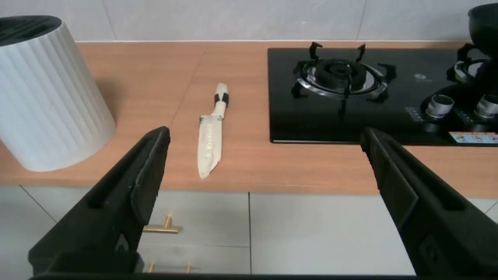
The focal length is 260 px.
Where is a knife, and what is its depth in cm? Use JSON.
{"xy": [210, 134], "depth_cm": 45.8}
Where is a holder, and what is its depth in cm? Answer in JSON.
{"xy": [47, 92], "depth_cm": 35.4}
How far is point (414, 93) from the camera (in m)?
0.555
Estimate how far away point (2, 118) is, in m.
0.345
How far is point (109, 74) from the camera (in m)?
0.643
